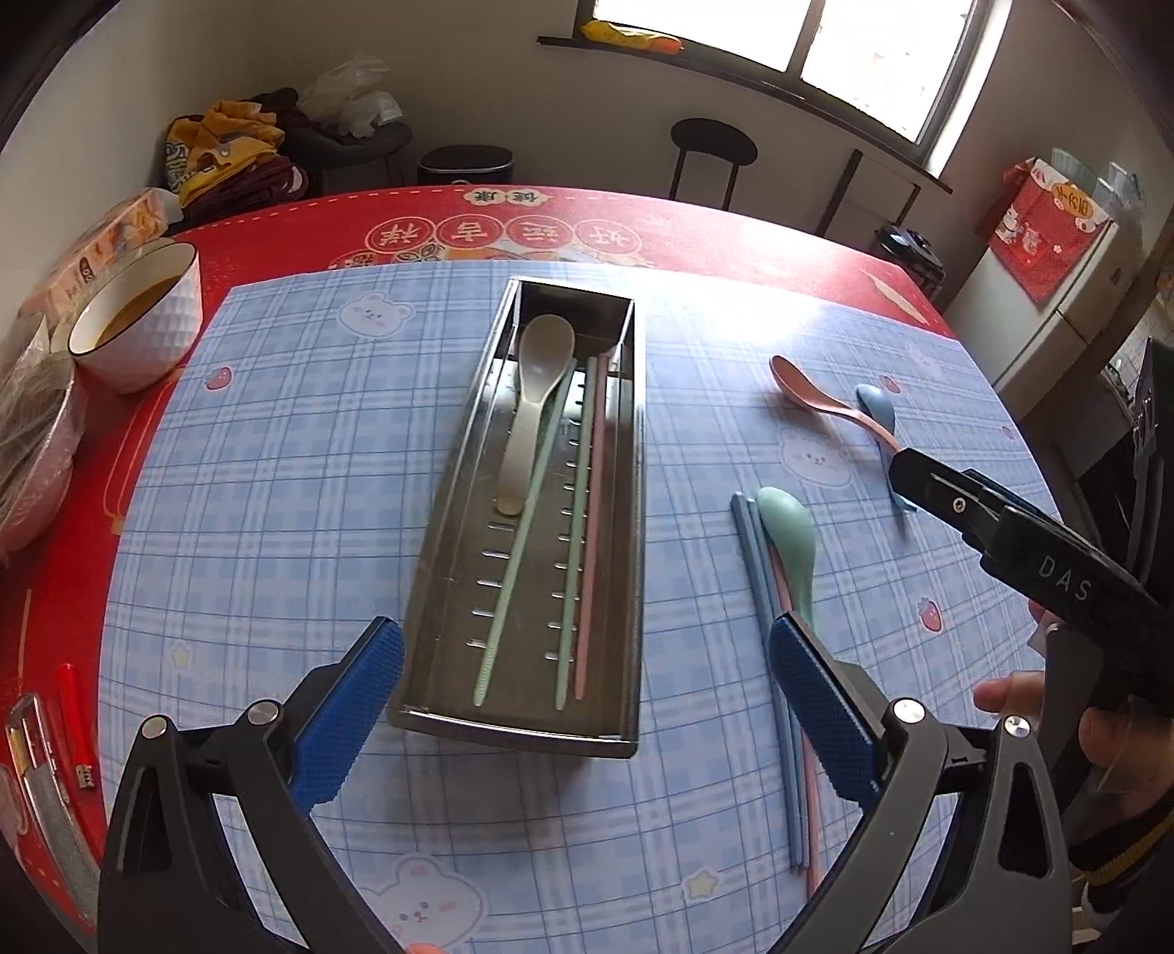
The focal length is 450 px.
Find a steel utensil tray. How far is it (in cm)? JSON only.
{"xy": [631, 558], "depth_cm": 19.6}
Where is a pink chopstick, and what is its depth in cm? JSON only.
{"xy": [591, 528], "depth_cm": 24.0}
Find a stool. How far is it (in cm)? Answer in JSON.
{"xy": [715, 139], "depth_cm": 91.5}
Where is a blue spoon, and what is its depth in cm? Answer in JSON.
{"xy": [877, 411], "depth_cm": 33.3}
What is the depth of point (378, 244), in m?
0.370
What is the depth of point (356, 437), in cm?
25.1
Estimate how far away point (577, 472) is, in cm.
25.8
